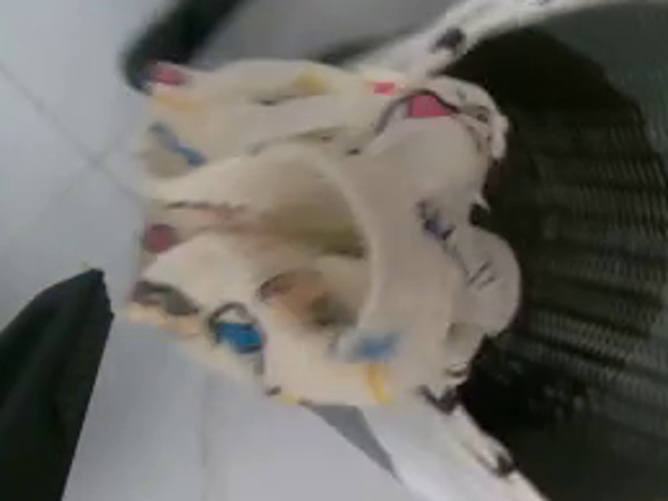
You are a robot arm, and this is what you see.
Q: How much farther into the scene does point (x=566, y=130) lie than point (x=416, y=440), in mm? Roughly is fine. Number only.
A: 375
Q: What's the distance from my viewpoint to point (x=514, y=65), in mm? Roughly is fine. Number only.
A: 645
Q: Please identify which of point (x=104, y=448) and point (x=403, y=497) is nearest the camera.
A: point (x=104, y=448)
